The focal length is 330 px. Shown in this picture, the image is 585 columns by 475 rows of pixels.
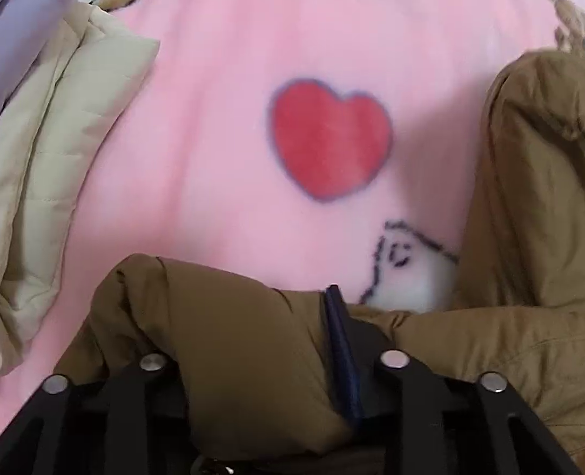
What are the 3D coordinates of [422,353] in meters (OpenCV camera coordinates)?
(0.046, 0.041, 0.106)

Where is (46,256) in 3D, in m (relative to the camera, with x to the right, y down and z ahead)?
(-0.130, 0.012, 0.141)

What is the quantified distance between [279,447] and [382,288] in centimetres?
11.5

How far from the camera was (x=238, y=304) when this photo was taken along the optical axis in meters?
0.09

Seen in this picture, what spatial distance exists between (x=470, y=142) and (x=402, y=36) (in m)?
0.09

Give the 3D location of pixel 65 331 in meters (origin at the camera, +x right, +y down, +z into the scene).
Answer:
(-0.128, 0.056, 0.151)

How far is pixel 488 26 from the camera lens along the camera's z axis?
221mm

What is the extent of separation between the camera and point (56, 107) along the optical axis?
133 mm

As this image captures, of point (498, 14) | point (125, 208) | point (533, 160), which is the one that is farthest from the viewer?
point (498, 14)

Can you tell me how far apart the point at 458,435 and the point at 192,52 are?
23.4 centimetres

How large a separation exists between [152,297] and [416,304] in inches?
5.55

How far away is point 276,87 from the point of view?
0.18m

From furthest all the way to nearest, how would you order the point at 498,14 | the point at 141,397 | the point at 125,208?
the point at 498,14, the point at 125,208, the point at 141,397

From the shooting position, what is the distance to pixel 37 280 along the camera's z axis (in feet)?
0.45

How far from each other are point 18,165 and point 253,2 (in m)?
0.19

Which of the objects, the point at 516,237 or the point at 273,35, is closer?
the point at 516,237

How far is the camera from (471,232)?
164mm

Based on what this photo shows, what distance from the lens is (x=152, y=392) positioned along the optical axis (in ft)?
0.23

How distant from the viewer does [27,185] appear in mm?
125

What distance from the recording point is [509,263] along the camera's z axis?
134 mm

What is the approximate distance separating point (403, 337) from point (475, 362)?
0.102ft

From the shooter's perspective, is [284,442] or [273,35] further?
[273,35]

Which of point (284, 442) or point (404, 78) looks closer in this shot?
point (284, 442)
